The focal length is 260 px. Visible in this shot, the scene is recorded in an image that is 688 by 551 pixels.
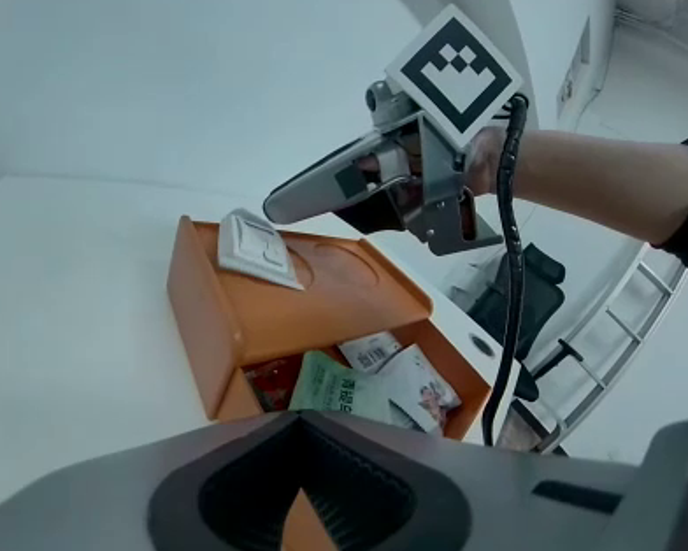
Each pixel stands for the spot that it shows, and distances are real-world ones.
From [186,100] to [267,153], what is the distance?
20.1cm

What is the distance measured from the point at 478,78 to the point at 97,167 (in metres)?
0.513

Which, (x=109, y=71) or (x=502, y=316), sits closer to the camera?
(x=109, y=71)

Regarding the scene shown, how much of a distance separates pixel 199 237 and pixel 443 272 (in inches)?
71.53

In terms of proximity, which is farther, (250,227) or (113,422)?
(250,227)

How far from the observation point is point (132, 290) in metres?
0.200

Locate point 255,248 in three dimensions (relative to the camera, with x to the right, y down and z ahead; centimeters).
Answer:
(-7.0, -2.2, 20.1)

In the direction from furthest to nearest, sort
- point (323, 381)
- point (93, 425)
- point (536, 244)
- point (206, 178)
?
point (536, 244), point (206, 178), point (323, 381), point (93, 425)

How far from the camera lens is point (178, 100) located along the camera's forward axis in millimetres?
342

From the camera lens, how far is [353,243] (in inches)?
14.23

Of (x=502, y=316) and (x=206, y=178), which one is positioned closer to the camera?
(x=206, y=178)

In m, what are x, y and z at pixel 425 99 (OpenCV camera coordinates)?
(0.048, -0.098, 0.133)

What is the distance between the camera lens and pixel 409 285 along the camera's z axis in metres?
0.323

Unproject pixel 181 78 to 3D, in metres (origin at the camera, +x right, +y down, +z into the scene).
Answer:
(-0.249, -0.329, 0.322)

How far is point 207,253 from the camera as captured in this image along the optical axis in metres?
0.184

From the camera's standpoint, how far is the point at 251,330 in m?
0.147

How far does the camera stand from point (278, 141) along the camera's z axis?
1.711 ft

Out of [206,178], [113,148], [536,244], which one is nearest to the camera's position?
[113,148]

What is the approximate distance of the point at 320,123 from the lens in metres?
0.563

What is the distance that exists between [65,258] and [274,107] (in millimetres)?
457

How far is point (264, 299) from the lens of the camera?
0.577ft

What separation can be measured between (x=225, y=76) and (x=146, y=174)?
0.738 ft

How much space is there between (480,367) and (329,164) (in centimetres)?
42.1
